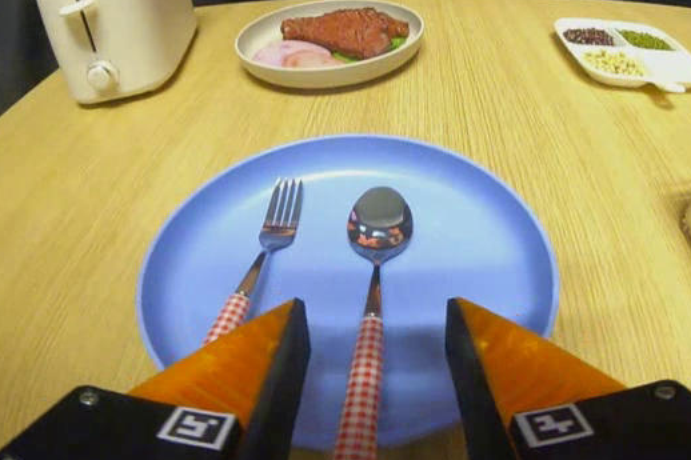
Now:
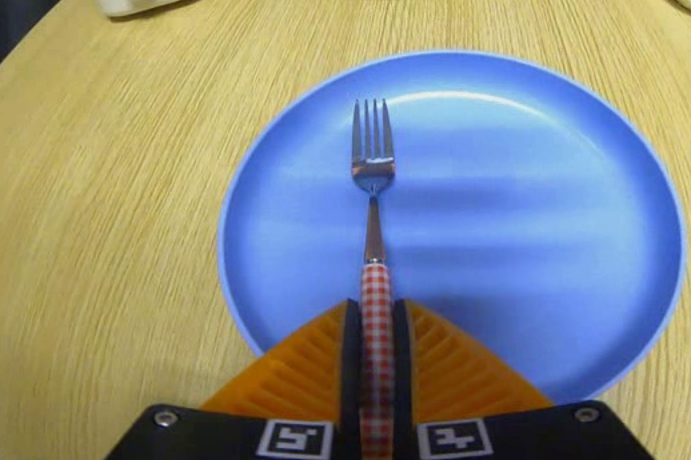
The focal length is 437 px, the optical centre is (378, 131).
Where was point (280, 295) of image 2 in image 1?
[189, 325]
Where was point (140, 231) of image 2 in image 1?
[85, 276]
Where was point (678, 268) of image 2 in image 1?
[551, 310]
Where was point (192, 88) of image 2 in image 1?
[141, 166]
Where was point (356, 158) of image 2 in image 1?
[263, 221]
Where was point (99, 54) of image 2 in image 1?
[67, 134]
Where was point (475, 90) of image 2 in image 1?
[373, 166]
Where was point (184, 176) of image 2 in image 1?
[125, 235]
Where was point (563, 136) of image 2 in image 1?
[449, 201]
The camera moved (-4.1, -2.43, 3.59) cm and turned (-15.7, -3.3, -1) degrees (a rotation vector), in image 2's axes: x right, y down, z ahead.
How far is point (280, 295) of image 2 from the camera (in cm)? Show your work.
Same point in image 1: (189, 325)
Lens distortion: too large to triangulate
Estimated depth ≈ 16.9 cm
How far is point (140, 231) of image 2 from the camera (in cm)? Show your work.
Same point in image 1: (85, 276)
Lens distortion: too large to triangulate
Estimated depth ≈ 20.4 cm
